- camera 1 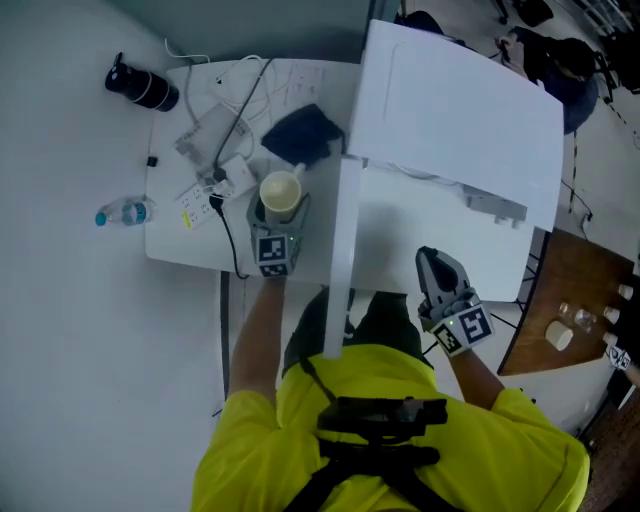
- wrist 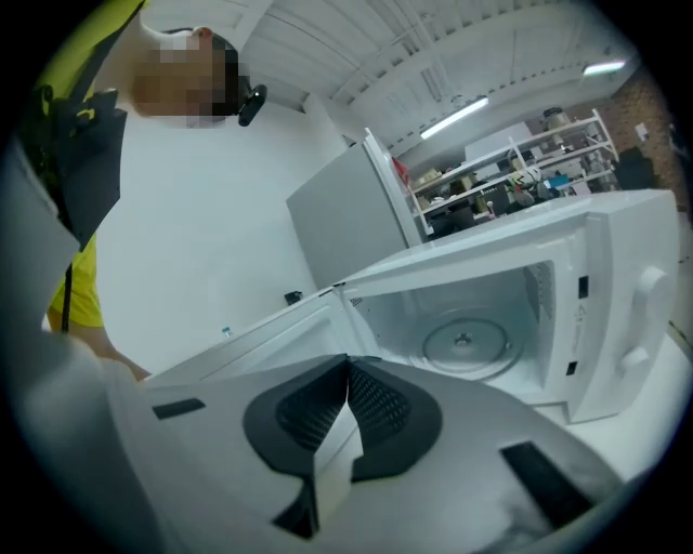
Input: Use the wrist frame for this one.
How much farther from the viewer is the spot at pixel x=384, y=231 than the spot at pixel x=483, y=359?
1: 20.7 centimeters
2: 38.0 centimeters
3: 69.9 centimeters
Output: 2
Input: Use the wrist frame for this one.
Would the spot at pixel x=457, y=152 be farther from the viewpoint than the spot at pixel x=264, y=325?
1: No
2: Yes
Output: 2
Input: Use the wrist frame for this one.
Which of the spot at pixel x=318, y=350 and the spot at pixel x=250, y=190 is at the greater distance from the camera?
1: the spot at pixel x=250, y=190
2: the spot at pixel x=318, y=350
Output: 1
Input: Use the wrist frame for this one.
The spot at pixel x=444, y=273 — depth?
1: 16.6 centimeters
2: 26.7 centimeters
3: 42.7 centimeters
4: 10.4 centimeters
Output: 1
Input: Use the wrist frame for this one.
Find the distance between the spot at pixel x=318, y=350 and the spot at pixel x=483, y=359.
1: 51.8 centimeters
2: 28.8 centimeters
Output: 2
